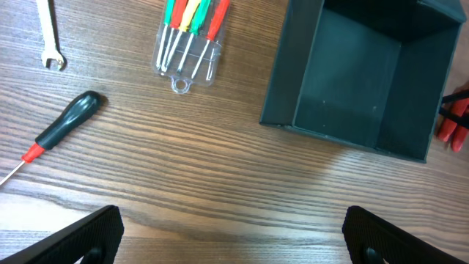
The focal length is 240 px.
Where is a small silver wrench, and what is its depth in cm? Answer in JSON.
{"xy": [51, 54], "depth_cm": 24.3}
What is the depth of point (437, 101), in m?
0.29
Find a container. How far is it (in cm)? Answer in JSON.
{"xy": [362, 64], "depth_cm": 34.8}
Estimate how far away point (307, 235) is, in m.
0.35
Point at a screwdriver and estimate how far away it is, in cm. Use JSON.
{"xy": [82, 108], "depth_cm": 24.2}
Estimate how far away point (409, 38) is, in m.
0.34
